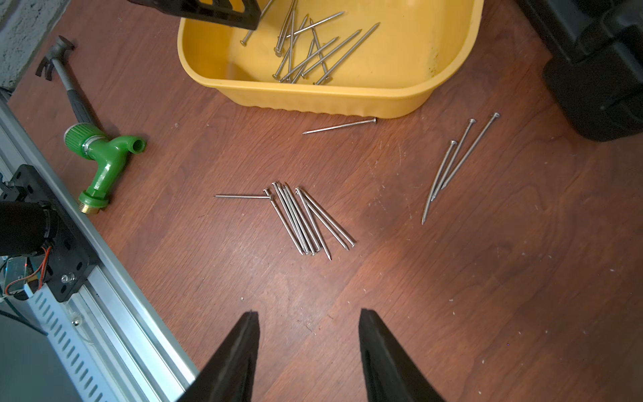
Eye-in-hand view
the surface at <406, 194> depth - 21 centimeters.
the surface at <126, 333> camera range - 26 centimeters.
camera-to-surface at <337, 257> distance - 22 centimeters.
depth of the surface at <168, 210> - 26 centimeters.
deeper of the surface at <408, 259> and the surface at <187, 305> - The surface at <187, 305>.
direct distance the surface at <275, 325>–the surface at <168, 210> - 17 centimeters.
